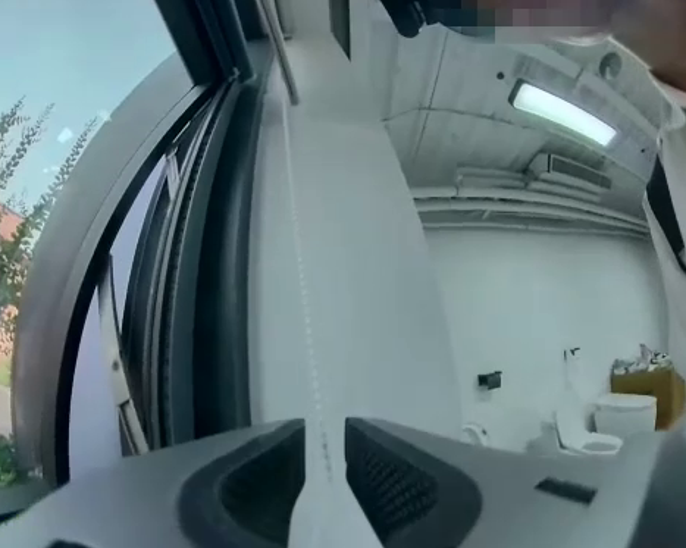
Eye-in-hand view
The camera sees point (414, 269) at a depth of 26.2 cm.
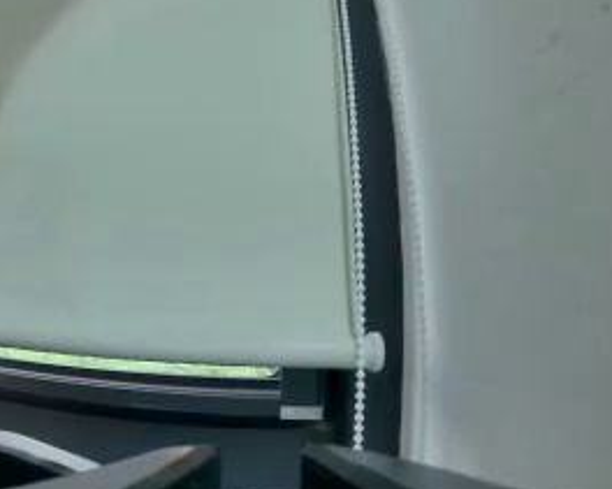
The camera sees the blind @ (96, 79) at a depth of 24.0 cm.
